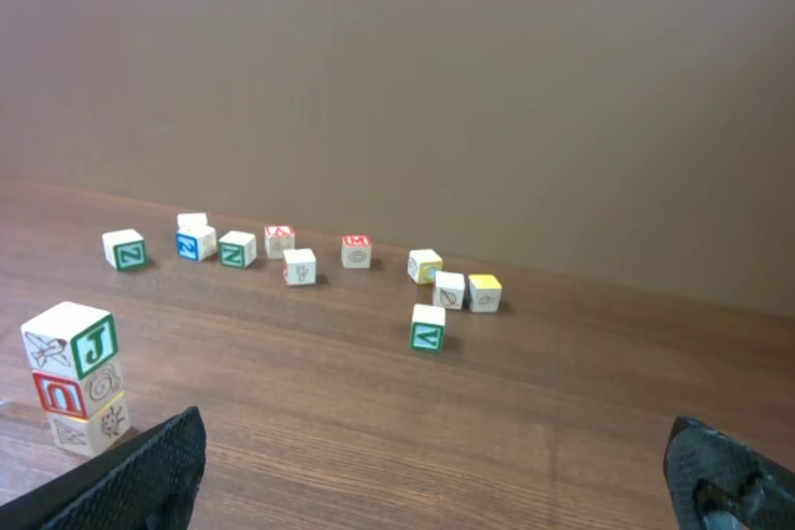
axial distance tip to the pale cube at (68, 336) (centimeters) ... 14.3
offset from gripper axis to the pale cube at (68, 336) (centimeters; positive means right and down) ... -19.9, 7.1
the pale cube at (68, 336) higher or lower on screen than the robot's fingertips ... higher
